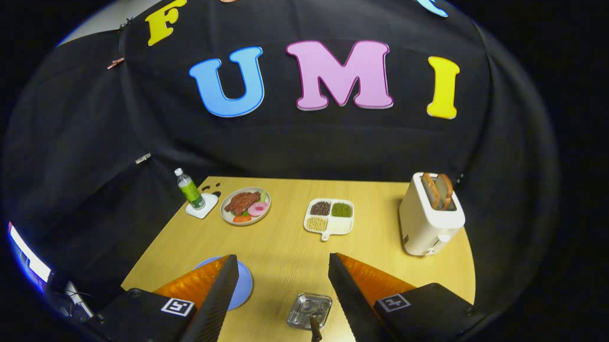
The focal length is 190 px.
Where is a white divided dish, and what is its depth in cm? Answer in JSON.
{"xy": [337, 224], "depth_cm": 57.0}
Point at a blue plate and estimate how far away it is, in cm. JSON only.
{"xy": [243, 290], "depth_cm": 42.6}
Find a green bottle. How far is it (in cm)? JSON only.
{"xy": [185, 183], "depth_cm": 68.1}
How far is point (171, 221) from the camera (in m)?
0.722
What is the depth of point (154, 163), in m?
0.958
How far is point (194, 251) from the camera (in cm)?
57.1
